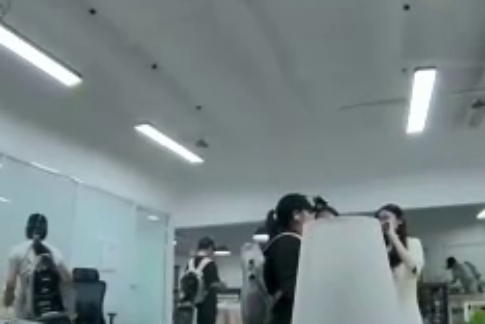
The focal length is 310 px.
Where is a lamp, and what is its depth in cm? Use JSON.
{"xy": [347, 312], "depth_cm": 35.7}
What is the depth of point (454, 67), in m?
3.377
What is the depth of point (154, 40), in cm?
302.5
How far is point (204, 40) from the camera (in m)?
3.085
